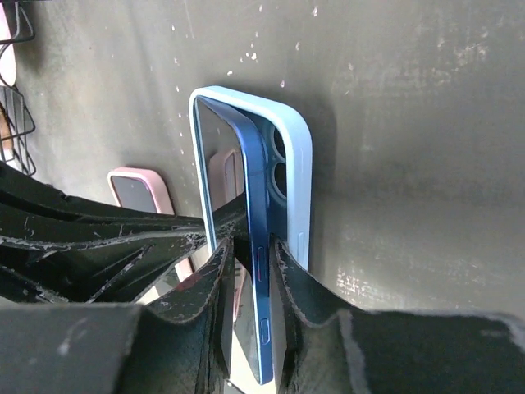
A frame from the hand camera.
> Sorting the dark blue phone at (x=223, y=129) and the pink-rimmed phone at (x=139, y=189) by pixel x in descending order, which comes first, the dark blue phone at (x=223, y=129) or the pink-rimmed phone at (x=139, y=189)?
the dark blue phone
> In a depth map coloured red for near and blue for far, would the pink-rimmed phone at (x=139, y=189) be redder than the dark blue phone at (x=223, y=129)?
no
> Compared with panning right, does panning the camera left carry less or more chance of the pink-rimmed phone at (x=139, y=189) blocking the middle of the view?
more
> Turn the image a quarter turn counterclockwise. Which of the dark blue phone at (x=223, y=129) or the pink-rimmed phone at (x=139, y=189) would then be further left?
the dark blue phone
> A robot must accept the correct claim about distance to the camera. Which does it accept: the pink-rimmed phone at (x=139, y=189) is nearer or the dark blue phone at (x=223, y=129) is nearer?
the dark blue phone is nearer
